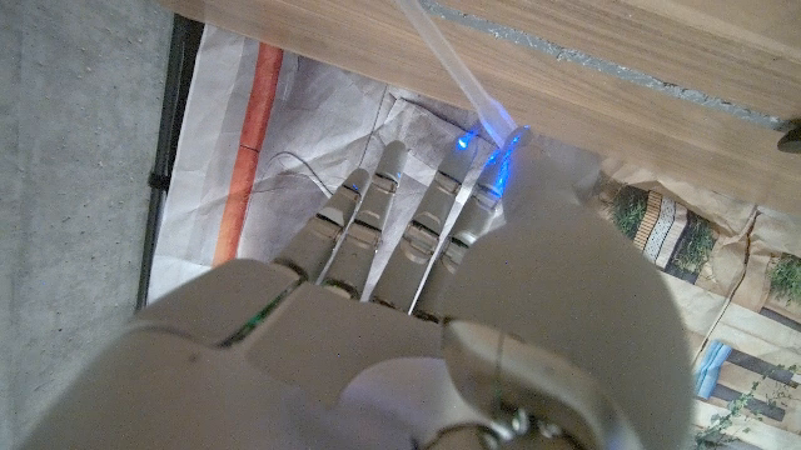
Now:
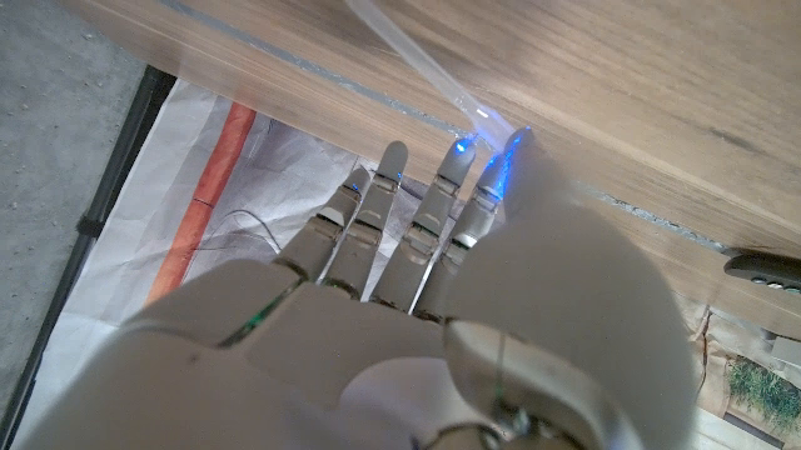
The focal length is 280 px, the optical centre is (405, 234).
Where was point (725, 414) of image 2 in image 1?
[762, 309]
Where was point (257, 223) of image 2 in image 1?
[299, 163]
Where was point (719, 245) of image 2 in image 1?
[774, 120]
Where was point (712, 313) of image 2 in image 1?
[760, 212]
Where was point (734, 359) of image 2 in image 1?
[778, 257]
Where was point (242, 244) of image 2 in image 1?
[289, 184]
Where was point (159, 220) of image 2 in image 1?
[215, 169]
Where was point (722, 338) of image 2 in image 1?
[768, 237]
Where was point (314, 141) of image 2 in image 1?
[343, 74]
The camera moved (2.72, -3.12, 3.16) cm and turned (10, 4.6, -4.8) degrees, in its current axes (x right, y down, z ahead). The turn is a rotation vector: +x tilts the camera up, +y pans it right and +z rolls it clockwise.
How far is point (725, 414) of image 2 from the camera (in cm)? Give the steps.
Same point in image 1: (762, 309)
Lens distortion: small, but non-square pixels can throw off triangulation
Estimated depth: about 57.1 cm
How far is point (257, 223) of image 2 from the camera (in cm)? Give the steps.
Same point in image 1: (299, 163)
Lens distortion: small
Without the rotation = (299, 163) rotated by (-10, -4.6, 4.8) degrees = (281, 202)
Parallax in x = 281 - 257 = 24 px
Pixels from centre = 281 - 405 = -124 px
Depth = (focal length * move right - pixels from centre * move ahead) / parallax = (280 * 2.72 - (-124) * 3.16) / 24 = (761.6 - (-391.84)) / 24 = 1153.44 / 24 = 48.1 cm
